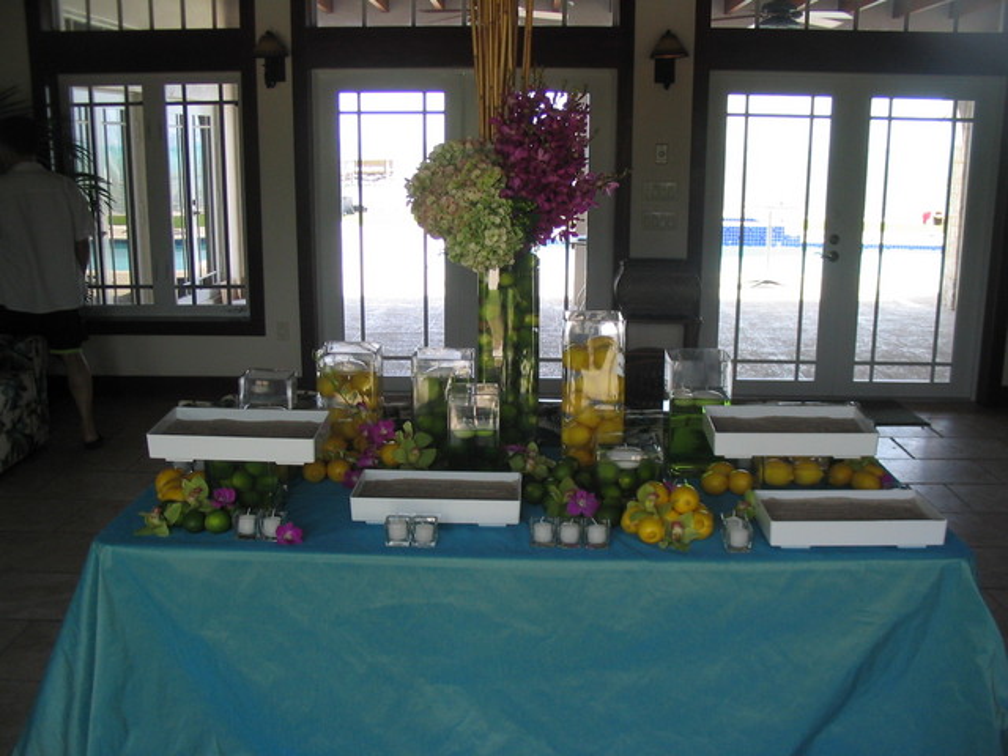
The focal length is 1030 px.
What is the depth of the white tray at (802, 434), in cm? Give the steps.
Endpoints: (704, 430), (877, 430)
Actual size ≈ 36.2 cm
Size in the image = 877 − 704 = 173 px
Distance = focal length × actual size / size in the image = 1030 × 36.2 / 173 = 215.5 cm
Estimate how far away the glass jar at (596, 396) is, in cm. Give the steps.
Endpoints: (591, 311), (590, 463)
Actual size ≈ 35.6 cm
Size in the image = √((591 − 590)² + (463 − 311)²) = 152 px
Distance = focal length × actual size / size in the image = 1030 × 35.6 / 152 = 241.2 cm
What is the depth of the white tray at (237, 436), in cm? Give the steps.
Endpoints: (146, 435), (322, 439)
Actual size ≈ 35.8 cm
Size in the image = √((322 − 146)² + (439 − 435)²) = 176 px
Distance = focal length × actual size / size in the image = 1030 × 35.8 / 176 = 209.5 cm
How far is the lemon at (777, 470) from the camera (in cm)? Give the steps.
Endpoints: (760, 472), (793, 472)
Actual size ≈ 7.2 cm
Size in the image = 793 − 760 = 33 px
Distance = focal length × actual size / size in the image = 1030 × 7.2 / 33 = 224.7 cm
